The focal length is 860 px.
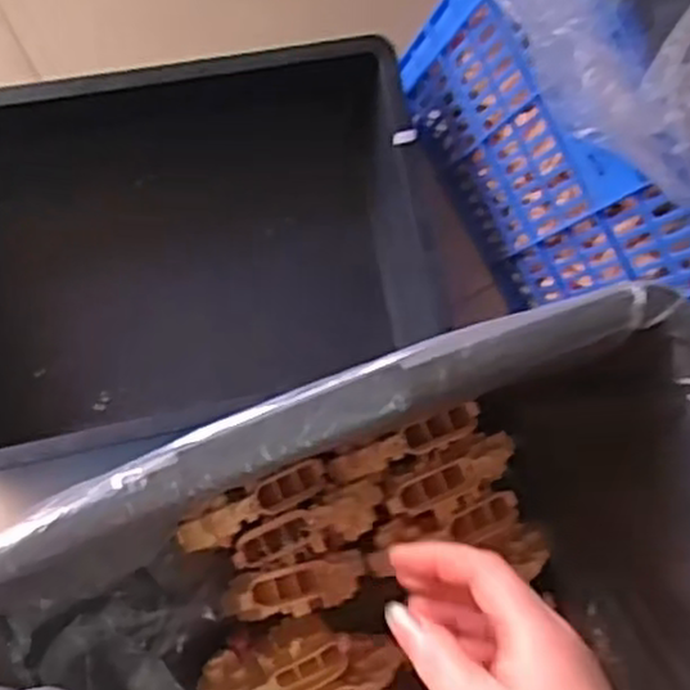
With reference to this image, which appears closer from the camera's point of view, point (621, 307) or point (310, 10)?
point (621, 307)

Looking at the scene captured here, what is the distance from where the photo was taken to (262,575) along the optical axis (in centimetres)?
54.0

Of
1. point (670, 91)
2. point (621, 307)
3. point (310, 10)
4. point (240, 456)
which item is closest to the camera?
point (240, 456)

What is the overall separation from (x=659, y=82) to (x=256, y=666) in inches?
22.23

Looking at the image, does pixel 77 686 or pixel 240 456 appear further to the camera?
pixel 77 686

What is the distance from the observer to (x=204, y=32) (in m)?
1.163

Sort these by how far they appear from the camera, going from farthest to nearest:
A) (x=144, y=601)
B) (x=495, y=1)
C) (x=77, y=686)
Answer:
(x=495, y=1) → (x=144, y=601) → (x=77, y=686)

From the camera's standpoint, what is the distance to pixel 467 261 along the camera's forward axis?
1.165m

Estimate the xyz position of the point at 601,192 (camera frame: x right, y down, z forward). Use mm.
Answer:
(260, -152, 967)

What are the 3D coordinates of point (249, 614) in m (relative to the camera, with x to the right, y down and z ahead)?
(-0.060, 0.171, 0.528)

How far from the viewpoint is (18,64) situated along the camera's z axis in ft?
3.444

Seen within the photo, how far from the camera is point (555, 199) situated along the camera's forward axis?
1.037m

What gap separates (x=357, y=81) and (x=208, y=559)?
0.703 meters

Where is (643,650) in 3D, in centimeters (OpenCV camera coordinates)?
(18.4, 19.2, 54.7)

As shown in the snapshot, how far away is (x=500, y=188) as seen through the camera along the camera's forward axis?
1108 millimetres

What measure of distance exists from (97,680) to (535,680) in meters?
0.314

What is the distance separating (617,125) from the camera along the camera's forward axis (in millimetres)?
851

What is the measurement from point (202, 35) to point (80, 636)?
87.0 cm

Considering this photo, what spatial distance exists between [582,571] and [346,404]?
265 mm

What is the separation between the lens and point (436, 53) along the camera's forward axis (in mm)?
1091

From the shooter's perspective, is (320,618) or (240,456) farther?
(320,618)

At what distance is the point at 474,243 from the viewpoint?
1201mm

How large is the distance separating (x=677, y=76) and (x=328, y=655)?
0.533 meters
